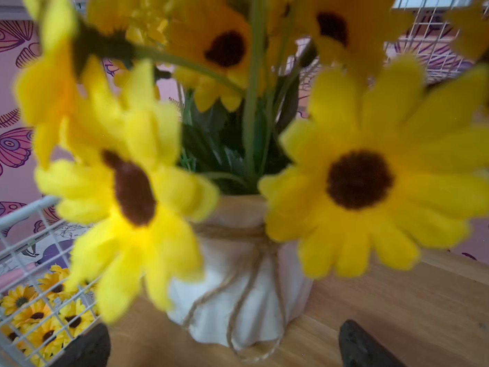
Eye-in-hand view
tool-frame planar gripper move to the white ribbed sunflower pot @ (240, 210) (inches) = right 0.2; up 2.1
